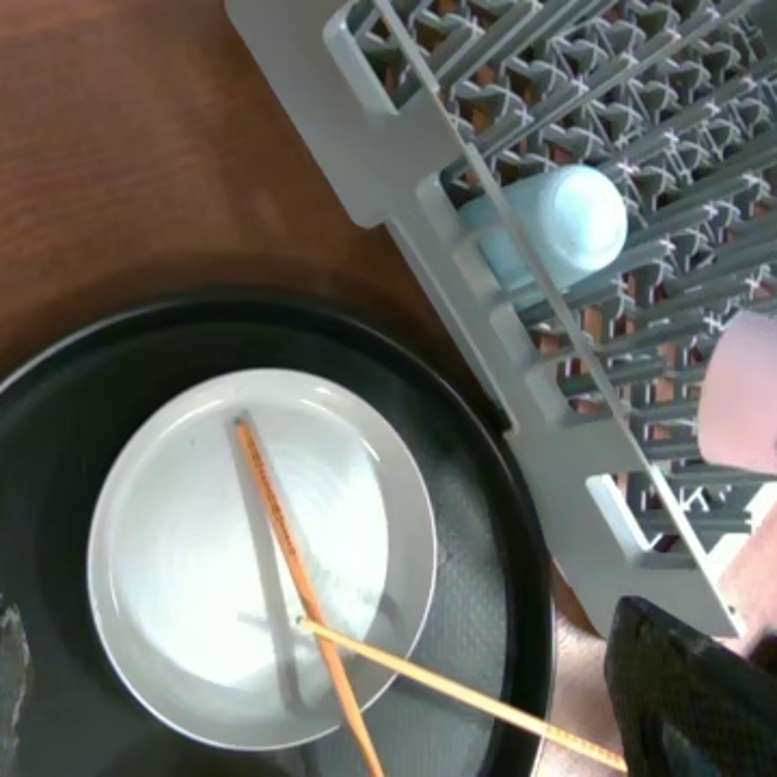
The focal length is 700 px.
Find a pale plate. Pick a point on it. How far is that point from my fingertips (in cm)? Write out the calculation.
Where the fingertips would meet: at (316, 638), depth: about 9.5 cm
Pale plate: at (219, 665), depth: about 35.0 cm
Ahead = object depth - fingertip depth = 35.0 - 9.5 = 25.5 cm
Right of the fingertips: about -5.1 cm
Down from the fingertips: about 10.4 cm
Straight-line distance = sqrt(ahead^2 + right^2 + down^2) = sqrt(25.5^2 + (-5.1)^2 + 10.4^2) = 28.0 cm
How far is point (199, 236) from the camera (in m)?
0.388
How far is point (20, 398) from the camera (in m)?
0.328
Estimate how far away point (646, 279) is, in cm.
51.8
